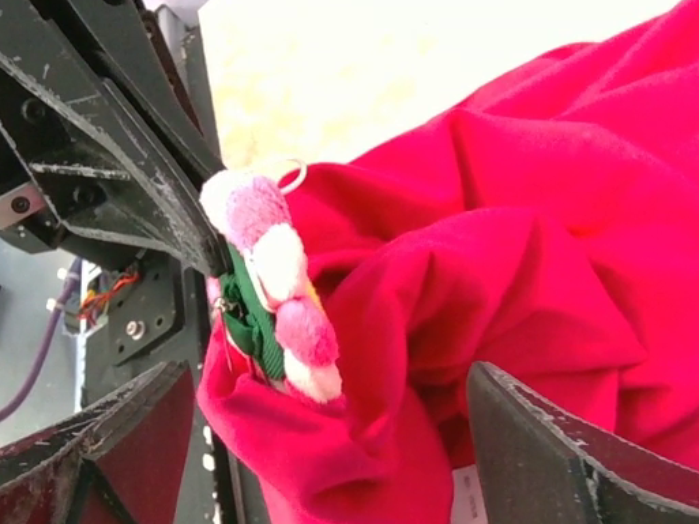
Q1. distance camera the garment at (631, 234)
A1. Looking through the camera, the garment at (631, 234) is about 234 mm away.

Q2. Q: lateral offset of the garment at (631, 234) from the end effector's fingertips.
A2. Centering the tool tip on the garment at (631, 234) calls for a sideways translation of 120 mm right.

